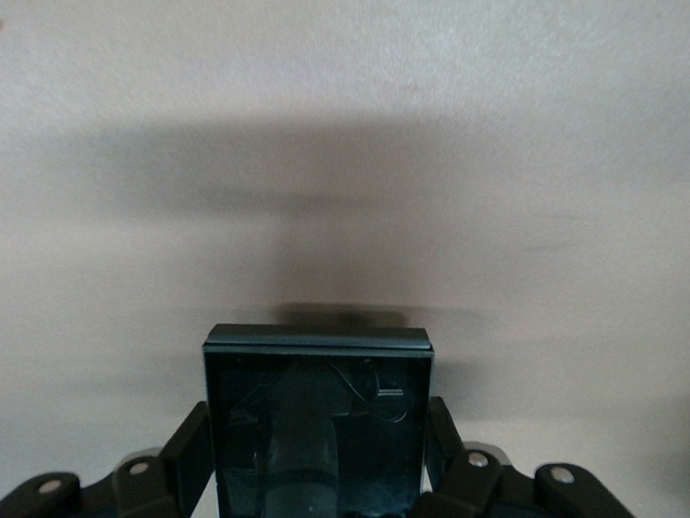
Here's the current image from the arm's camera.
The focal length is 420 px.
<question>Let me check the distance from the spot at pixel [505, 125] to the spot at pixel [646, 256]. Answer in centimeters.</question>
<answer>Just about 6.6 centimeters.</answer>
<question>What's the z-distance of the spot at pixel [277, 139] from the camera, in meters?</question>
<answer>Somewhere near 0.133 meters.</answer>
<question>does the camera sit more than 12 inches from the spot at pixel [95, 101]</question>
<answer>no</answer>
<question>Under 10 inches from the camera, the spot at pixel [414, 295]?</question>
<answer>yes</answer>
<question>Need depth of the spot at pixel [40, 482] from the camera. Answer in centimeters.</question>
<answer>It's about 10.0 centimeters away.</answer>
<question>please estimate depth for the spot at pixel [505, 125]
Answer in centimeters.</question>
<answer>I'd say 12.7 centimeters.</answer>
